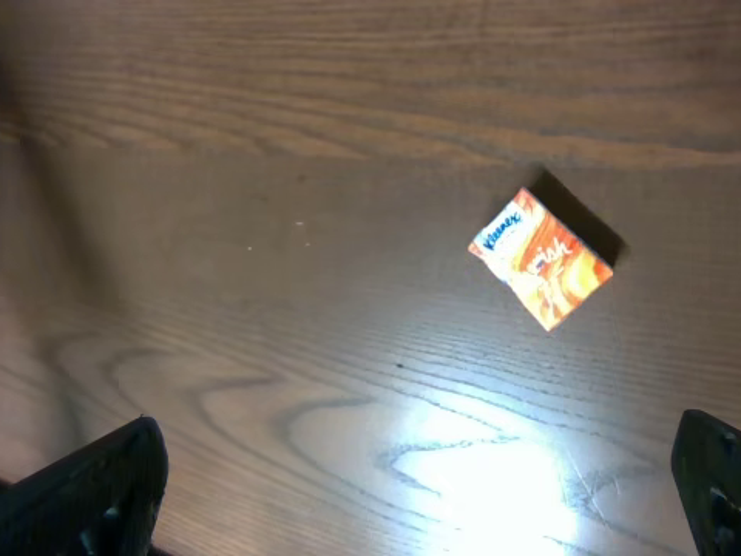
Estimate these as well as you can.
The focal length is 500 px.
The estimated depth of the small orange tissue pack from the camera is 0.29 m.
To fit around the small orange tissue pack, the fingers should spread 0.05 m.
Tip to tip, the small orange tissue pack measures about 0.07 m.
